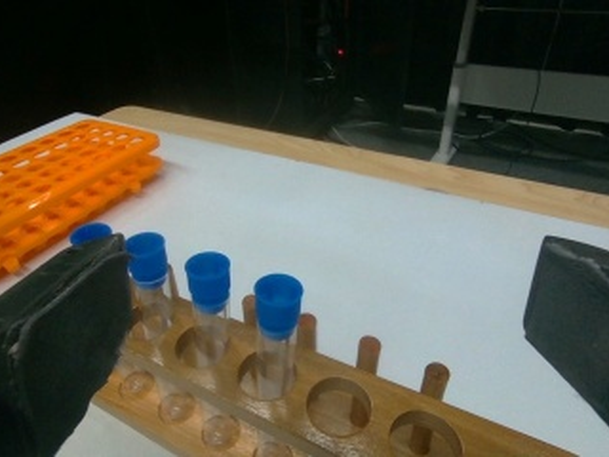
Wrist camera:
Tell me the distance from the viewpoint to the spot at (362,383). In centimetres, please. 15.4 cm or so.
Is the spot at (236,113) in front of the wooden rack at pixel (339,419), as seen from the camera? no
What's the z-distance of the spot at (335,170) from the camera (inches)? About 18.0 in.
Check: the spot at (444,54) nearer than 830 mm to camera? no
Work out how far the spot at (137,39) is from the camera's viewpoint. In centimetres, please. Maybe 152.1 cm.
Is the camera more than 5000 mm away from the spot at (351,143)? no
